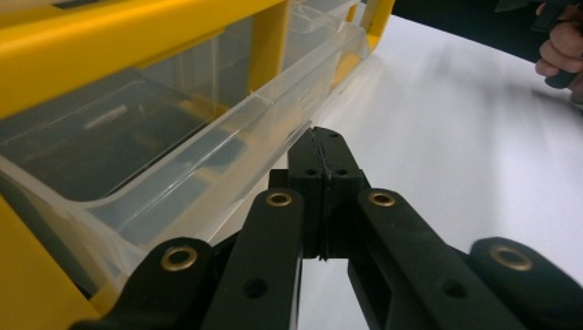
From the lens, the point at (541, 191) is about 23.8 centimetres away.
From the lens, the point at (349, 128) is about 25.7 centimetres away.
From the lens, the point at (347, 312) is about 14.6 centimetres away.
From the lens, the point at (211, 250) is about 6.4 centimetres away.
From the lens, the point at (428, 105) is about 30.8 centimetres away.
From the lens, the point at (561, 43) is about 31.0 centimetres away.
